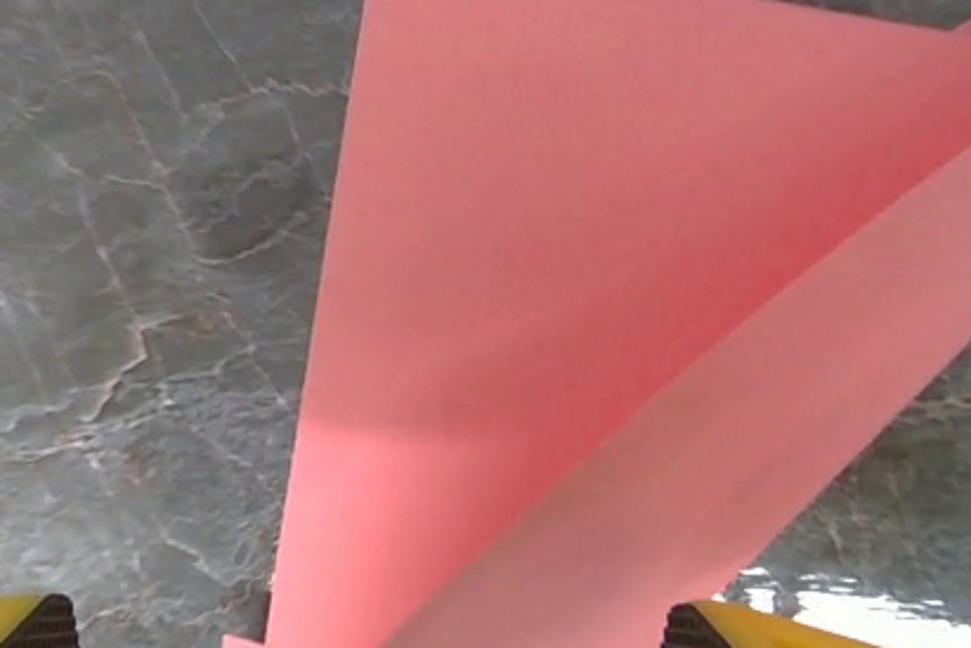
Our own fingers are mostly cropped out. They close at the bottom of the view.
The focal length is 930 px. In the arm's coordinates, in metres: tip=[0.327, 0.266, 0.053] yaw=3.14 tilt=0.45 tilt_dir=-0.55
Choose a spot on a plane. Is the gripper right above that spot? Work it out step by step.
Plane: pixel (546, 320)
Going straight down, the gripper lands at: (459, 510)
Offset right in the picture ≈ 0.010 m
Offset up in the picture ≈ 0.026 m
Picture right, in the arm's axes = (cos(yaw), sin(yaw)) = (cos(3.14), sin(3.14)) = (-1.000, 0.002)
Picture up, in the arm's axes = (-sin(yaw), cos(yaw)) = (-0.002, -1.000)
Move = offset right × picture right + offset up × picture up = 0.010 × (-1.000, 0.002) + 0.026 × (-0.002, -1.000) = (-0.010, -0.026) m
Target = tip + move = (0.327, 0.266) + (-0.010, -0.026) = (0.317, 0.240) m
Distance to move = √((-0.010)² + (-0.026)²) = 0.028 m
Lined up (within 0.02 m)? 0.028 ≥ 0.02, so no
